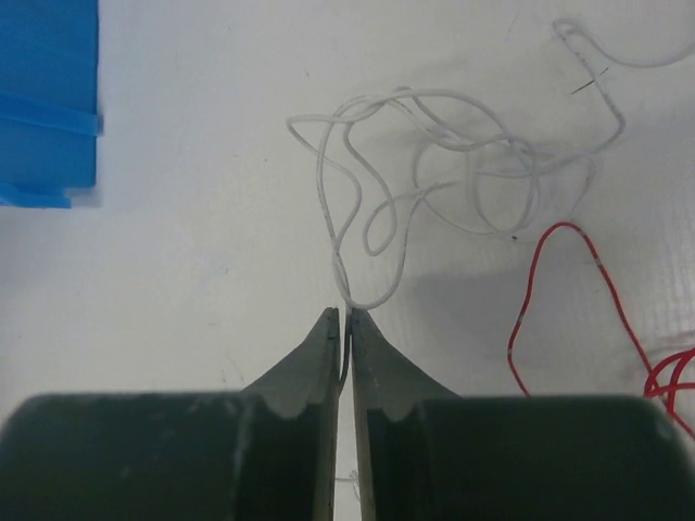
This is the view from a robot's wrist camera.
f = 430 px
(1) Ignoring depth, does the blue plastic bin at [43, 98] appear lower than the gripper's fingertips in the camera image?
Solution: No.
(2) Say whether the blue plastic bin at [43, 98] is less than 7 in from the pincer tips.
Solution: No.
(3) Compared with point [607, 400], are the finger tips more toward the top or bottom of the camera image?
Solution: Top.
